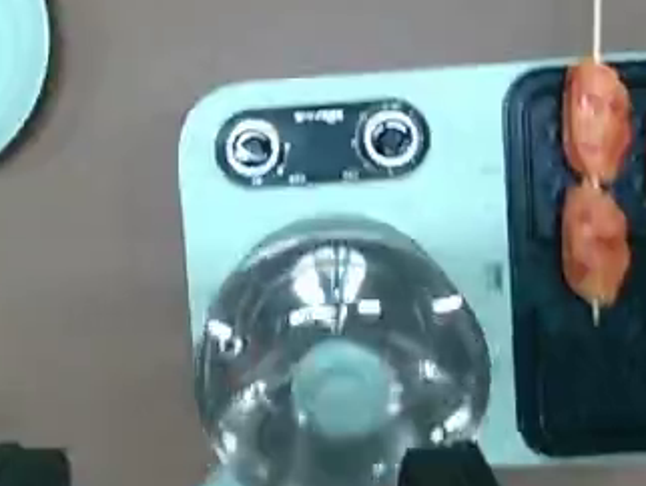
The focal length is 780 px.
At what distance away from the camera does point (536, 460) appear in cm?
51.8

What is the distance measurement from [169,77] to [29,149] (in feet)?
0.37

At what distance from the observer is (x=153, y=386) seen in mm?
562

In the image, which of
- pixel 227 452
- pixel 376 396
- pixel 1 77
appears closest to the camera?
pixel 376 396

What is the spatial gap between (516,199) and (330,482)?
0.21 metres

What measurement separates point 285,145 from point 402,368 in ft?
0.52

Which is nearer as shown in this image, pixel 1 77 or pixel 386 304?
pixel 386 304

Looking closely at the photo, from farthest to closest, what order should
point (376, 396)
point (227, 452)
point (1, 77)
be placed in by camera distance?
point (1, 77)
point (227, 452)
point (376, 396)

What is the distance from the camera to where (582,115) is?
472 mm

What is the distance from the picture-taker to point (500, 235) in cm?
49.6

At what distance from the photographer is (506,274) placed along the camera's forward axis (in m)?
0.50

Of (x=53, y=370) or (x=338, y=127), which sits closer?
(x=338, y=127)

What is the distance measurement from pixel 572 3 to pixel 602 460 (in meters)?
0.31

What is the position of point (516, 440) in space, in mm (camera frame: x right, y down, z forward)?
(125, 128, 515)

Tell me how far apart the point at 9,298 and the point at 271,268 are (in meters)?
0.24

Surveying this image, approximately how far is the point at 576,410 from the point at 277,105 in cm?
27.5

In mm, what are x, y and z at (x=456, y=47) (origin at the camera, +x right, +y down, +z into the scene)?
(92, -135, 535)

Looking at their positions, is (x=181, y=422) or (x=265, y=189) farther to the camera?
(x=181, y=422)

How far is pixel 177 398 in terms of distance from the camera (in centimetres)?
56.3

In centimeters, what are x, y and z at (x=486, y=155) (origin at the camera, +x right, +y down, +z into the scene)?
(10.2, -5.5, 48.9)

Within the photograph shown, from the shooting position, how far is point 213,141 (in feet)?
1.60

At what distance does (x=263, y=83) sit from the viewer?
0.49 m

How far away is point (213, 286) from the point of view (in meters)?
0.50
